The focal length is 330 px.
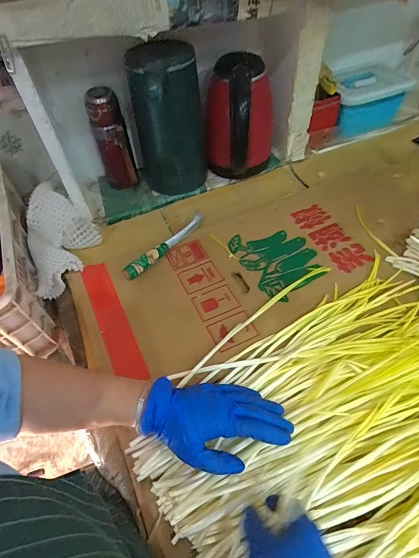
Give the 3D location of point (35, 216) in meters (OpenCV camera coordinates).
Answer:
(-0.308, -0.111, 0.575)

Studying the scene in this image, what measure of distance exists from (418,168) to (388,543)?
0.739 m

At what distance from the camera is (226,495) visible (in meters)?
0.353

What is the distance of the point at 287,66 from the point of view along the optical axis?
26.40 inches

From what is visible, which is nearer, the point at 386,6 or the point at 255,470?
the point at 255,470

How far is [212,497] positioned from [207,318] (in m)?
0.245

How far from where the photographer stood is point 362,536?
330 millimetres

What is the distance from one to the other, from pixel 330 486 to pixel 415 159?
75.5 cm

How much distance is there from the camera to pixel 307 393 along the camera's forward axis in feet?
1.407

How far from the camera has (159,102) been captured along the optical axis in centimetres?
58.8

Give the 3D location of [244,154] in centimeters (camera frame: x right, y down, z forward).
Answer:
(7.5, -26.7, 70.9)

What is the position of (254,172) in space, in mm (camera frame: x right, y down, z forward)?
(103, -242, 754)

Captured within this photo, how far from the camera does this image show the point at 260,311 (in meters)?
0.524

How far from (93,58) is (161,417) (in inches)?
23.73

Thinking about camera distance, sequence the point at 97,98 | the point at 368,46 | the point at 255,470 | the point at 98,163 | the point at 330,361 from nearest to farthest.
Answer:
the point at 255,470 < the point at 330,361 < the point at 97,98 < the point at 98,163 < the point at 368,46

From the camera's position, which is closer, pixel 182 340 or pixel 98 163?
pixel 182 340

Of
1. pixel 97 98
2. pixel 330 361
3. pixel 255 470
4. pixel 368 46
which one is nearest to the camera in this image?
pixel 255 470

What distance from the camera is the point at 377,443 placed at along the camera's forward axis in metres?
0.385

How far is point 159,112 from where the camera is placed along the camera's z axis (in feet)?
2.020

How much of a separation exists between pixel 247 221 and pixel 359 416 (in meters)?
0.398

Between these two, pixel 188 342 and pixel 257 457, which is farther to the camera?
pixel 188 342

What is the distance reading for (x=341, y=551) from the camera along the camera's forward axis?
32.4 cm

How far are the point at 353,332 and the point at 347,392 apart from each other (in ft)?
0.345
